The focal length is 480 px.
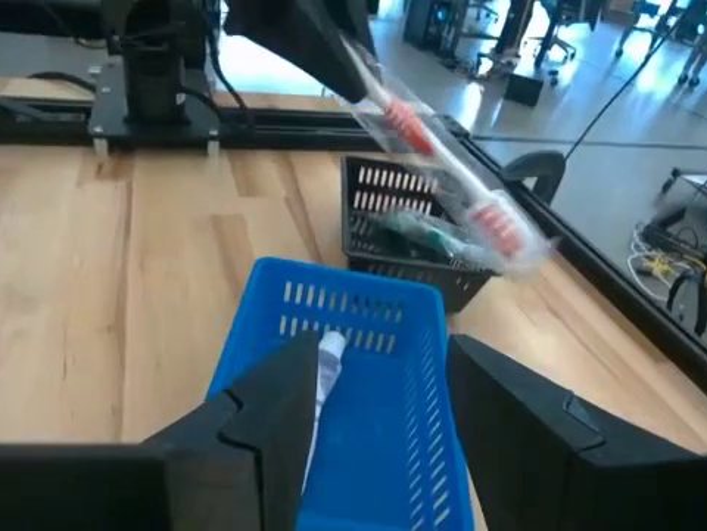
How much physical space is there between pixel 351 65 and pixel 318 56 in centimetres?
1.8

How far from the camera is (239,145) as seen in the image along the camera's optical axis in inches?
20.51

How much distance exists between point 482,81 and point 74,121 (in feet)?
13.912

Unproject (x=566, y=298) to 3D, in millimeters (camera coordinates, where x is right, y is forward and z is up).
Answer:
(182, 411, -28)

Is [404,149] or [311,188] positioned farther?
[311,188]

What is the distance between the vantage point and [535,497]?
69 mm

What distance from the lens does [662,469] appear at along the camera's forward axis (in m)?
0.047

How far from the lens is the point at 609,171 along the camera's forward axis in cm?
307.6

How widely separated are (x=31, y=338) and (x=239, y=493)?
11.48 inches

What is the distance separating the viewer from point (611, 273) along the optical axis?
42.4 centimetres

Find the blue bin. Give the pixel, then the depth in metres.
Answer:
[366, 375], 0.299 metres

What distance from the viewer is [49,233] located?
35.5 centimetres

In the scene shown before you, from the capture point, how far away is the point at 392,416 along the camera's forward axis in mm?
277

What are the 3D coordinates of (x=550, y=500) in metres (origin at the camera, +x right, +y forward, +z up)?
(0.027, 0.065, -0.032)

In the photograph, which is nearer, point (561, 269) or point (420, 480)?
point (420, 480)

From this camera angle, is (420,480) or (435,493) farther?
(420,480)

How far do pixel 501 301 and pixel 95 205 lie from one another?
345 mm

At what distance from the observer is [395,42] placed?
4794 mm
